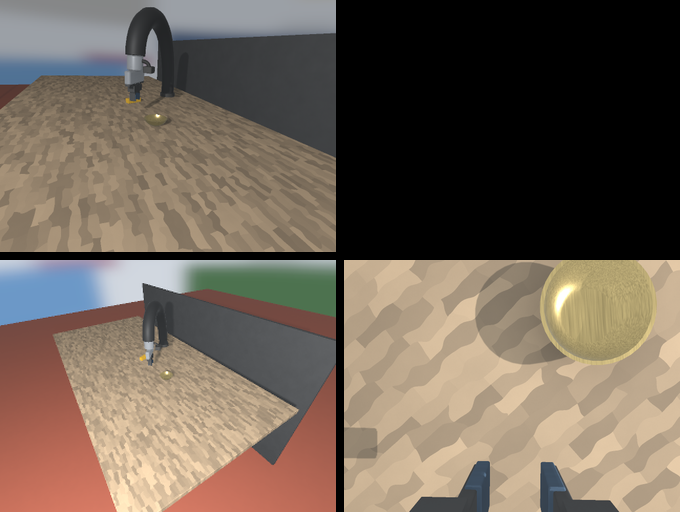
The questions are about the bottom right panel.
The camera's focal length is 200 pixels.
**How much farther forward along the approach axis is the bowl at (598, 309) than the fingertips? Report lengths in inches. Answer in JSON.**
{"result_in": 2.4}

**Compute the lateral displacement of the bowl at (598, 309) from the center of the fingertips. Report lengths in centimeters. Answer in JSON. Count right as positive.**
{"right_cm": 6.9}

